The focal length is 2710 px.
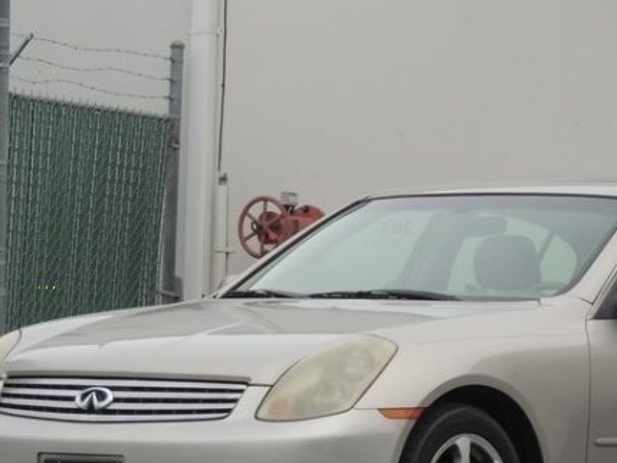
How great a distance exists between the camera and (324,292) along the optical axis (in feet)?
32.3

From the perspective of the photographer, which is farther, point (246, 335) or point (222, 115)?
point (222, 115)

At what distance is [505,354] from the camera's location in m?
8.88

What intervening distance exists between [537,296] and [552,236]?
0.44 metres

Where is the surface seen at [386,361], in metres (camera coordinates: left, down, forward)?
(-0.24, 0.41, 8.55)

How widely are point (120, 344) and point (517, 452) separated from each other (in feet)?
4.49

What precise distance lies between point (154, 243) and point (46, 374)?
302 inches

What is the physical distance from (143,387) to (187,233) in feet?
29.2

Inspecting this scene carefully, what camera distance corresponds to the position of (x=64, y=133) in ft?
50.1

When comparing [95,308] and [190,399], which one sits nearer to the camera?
[190,399]

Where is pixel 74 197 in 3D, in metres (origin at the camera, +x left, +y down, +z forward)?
(1.32, -0.19, 15.41)

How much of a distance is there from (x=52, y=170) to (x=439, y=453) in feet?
22.3

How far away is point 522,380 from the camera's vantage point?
29.2 ft

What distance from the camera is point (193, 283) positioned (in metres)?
17.4

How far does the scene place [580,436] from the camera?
9.15 metres

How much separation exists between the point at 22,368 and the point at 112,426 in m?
0.50

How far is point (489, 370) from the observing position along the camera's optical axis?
879 centimetres

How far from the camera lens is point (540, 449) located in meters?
9.01

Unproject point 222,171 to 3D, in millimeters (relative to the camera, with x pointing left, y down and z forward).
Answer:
(561, -388, 17705)

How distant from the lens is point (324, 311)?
927 cm
